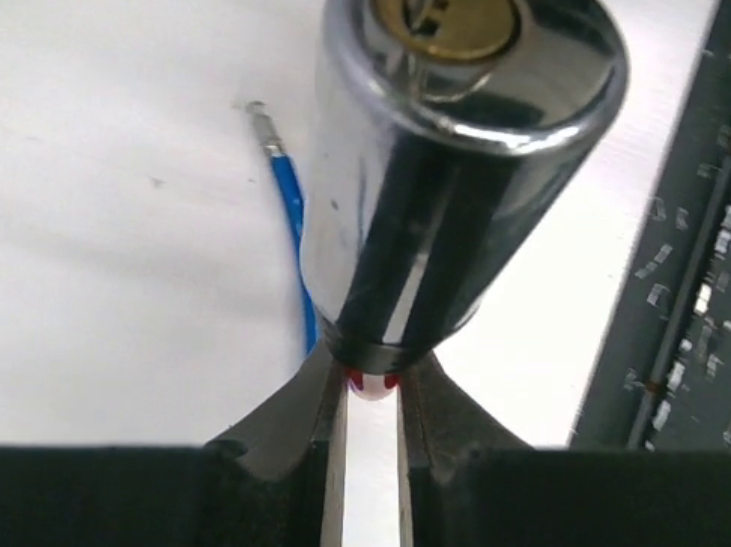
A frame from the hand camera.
(1) At what distance from the camera does pixel (12, 514) appear (mm)?
Solution: About 33 millimeters
(2) What's the camera's distance to pixel (423, 406) (mm)?
Solution: About 91 millimeters
(3) what is distance of pixel (655, 373) to the camera
(Unit: mm)
Solution: About 339 millimeters
(4) Camera distance of pixel (60, 206) (mm)?
Solution: About 329 millimeters
(5) What's the distance to pixel (6, 352) from the camera position (mm)?
Solution: About 334 millimeters
(6) Measure how far pixel (423, 400) and pixel (30, 260) are from each other. (Unit: mm)
Solution: About 309 millimeters
(7) Give me the direct distance from pixel (60, 206) to pixel (423, 406). (Unit: mm)
Solution: About 303 millimeters
(8) Using depth, how far is pixel (655, 373) from pixel (12, 514) (mm)?
Solution: About 364 millimeters
